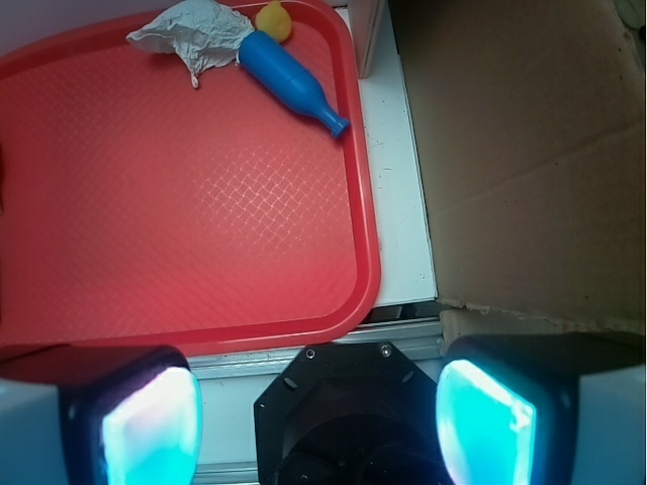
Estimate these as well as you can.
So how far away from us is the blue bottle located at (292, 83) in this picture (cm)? 26.4
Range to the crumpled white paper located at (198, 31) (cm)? 26.0
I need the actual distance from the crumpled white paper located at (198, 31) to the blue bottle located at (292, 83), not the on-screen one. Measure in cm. 8.8
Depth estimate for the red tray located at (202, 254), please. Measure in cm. 28.4
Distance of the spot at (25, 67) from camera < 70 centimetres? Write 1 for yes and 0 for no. 1
